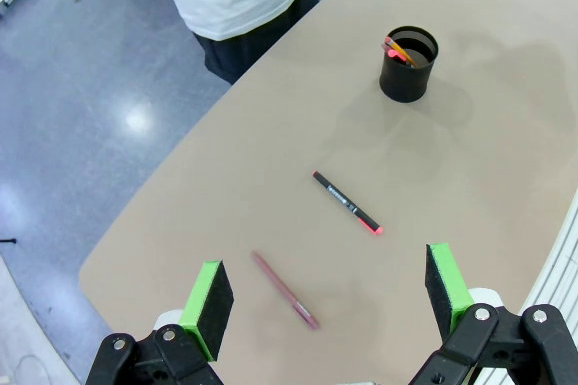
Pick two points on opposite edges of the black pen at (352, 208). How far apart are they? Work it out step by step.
Actual size ≈ 13.6 cm
Edges: (313, 174), (381, 233)
Apparent size = √((381 - 313)² + (233 - 174)²) = 90 px
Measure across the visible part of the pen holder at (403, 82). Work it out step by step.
Actual size ≈ 12.3 cm
Edges: (401, 101), (416, 27)
Apparent size = √((416 - 401)² + (101 - 27)²) = 76 px
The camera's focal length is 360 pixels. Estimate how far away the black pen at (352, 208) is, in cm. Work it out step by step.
Distance = focal length × actual size / apparent size = 360 × 13.6 / 90 = 54.4 cm
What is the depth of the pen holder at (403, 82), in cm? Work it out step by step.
Distance = focal length × actual size / apparent size = 360 × 12.3 / 76 = 58.3 cm
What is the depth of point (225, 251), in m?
0.520
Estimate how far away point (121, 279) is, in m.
0.508
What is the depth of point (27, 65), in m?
1.987
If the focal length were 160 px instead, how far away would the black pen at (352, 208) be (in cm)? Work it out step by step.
Distance = focal length × actual size / apparent size = 160 × 13.6 / 90 = 24.2 cm
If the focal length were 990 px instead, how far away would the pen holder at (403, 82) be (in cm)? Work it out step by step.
Distance = focal length × actual size / apparent size = 990 × 12.3 / 76 = 160.2 cm
